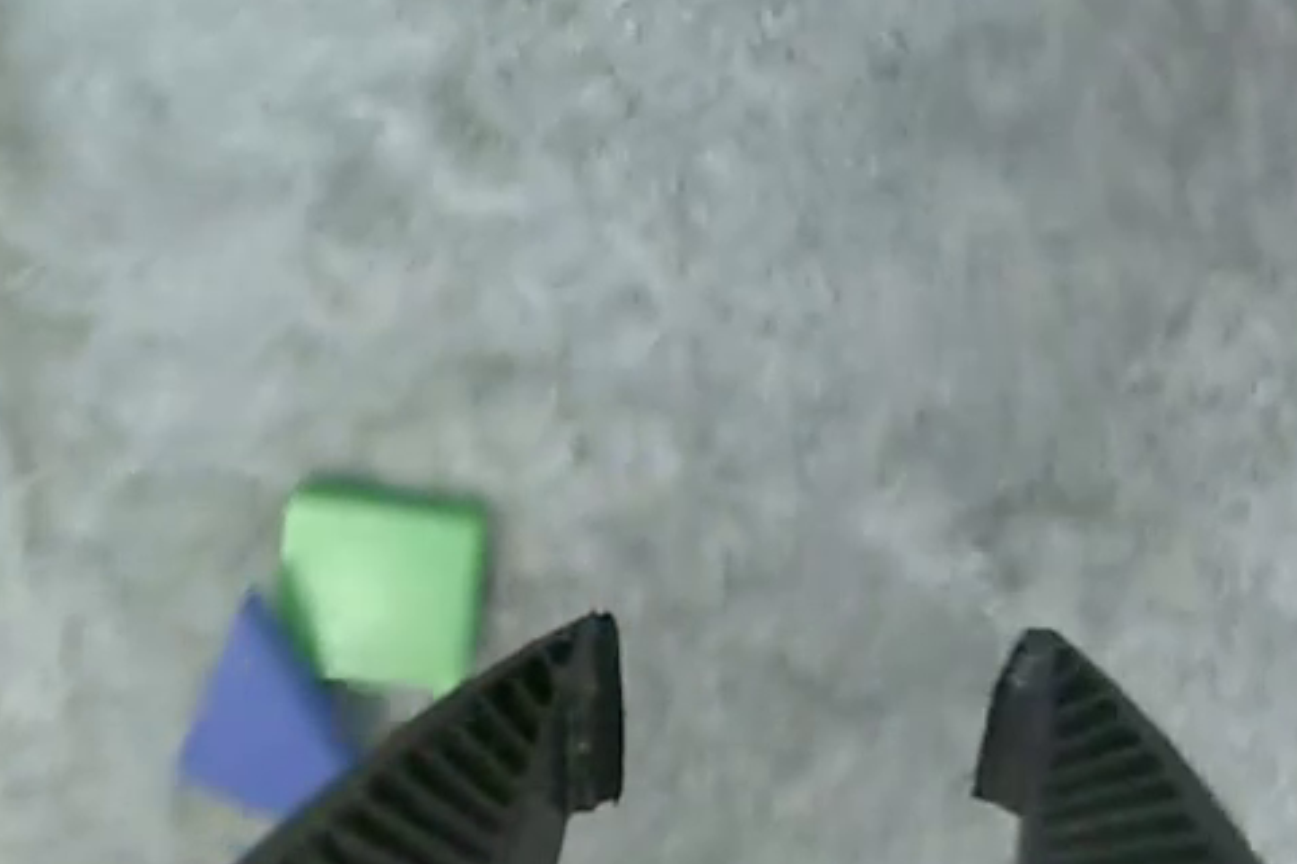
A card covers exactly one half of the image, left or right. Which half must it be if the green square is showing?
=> right
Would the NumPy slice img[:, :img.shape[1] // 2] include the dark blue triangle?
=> yes
